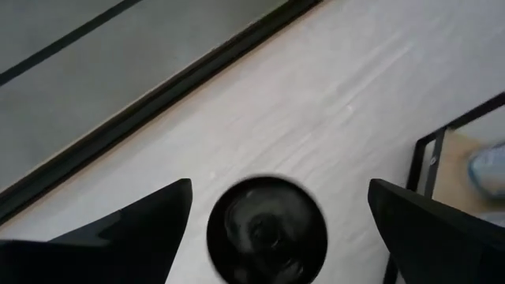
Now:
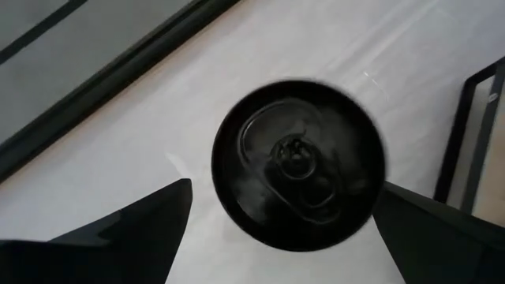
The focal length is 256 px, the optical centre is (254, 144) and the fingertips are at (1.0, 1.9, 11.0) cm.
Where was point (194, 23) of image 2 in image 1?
[195, 80]
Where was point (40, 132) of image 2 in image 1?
[44, 178]
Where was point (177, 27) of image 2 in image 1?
[179, 85]
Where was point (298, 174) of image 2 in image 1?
[266, 243]
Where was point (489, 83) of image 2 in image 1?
[433, 146]
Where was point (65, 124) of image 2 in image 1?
[67, 171]
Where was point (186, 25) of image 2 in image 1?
[187, 83]
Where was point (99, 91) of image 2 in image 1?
[101, 141]
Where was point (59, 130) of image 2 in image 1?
[60, 177]
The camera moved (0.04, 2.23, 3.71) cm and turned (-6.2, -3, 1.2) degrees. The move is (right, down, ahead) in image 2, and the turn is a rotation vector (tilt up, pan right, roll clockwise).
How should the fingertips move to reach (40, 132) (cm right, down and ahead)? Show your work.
In image 1: (44, 178)
Lens distortion: small
Corrected for the turn = (44, 178) rotated by (6.2, 3, -1.2) degrees = (68, 153)
Disparity in x = 68 - 40 = 28 px
Pixels from centre = 68 - 254 = -186 px
Depth = (focal length * move right - pixels from centre * move ahead) / disparity = (256 * 0.04 - (-186) * 3.71) / 28 = (10.24 - (-690.06)) / 28 = 700.3 / 28 = 25.0 cm
Right of the camera ≈ -21.2 cm
Down from the camera ≈ -1.2 cm
Offset = (right, down, depth) - fingertips = (-21.2, -1.2, 25.0) - (1.0, 1.9, 11.0) = (-22.2, -3.1, 14.0) cm
Is that point where the fingertips would close? no
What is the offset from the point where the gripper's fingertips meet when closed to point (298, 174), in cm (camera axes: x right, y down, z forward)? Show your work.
In image 1: (266, 243)
Lens distortion: small
Corrected for the turn = (266, 243) rotated by (6.2, 3, -1.2) degrees = (281, 212)
Disparity in y = 212 - 174 = 38 px
Pixels from centre = 212 - 144 = 68 px
Depth = (focal length * move down - pixels from centre * move ahead) / disparity = (256 * 2.23 - 68 * 3.71) / 38 = (570.88 - 252.28) / 38 = 318.6 / 38 = 8.4 cm
Right of the camera = (x - centre x) * depth / focal length = (298 - 254) * 8.4 / 256 = 1.4 cm
Down from the camera = (y - centre y) * depth / focal length = (174 - 144) * 8.4 / 256 = 1.0 cm
Offset = (right, down, depth) - fingertips = (1.4, 1.0, 8.4) - (1.0, 1.9, 11.0) = (0.4, -0.9, -2.6) cm
Is that point where the fingertips would close? maybe
